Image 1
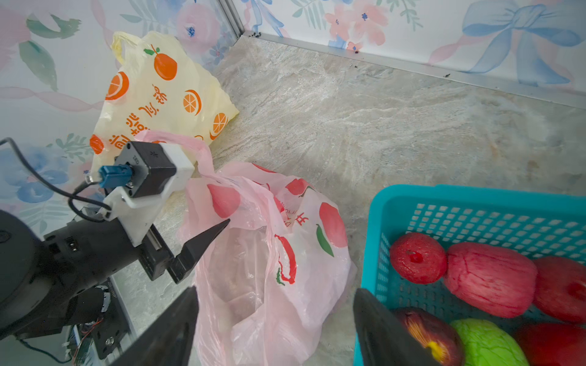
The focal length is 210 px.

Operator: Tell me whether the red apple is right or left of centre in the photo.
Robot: Right
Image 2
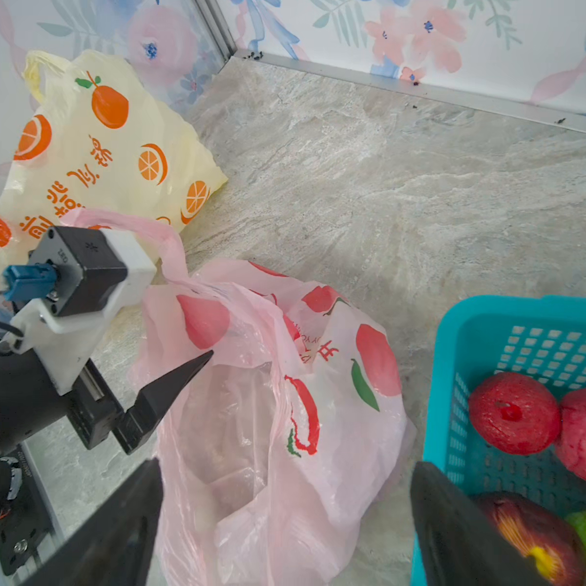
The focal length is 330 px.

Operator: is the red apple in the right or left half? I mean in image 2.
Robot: Right
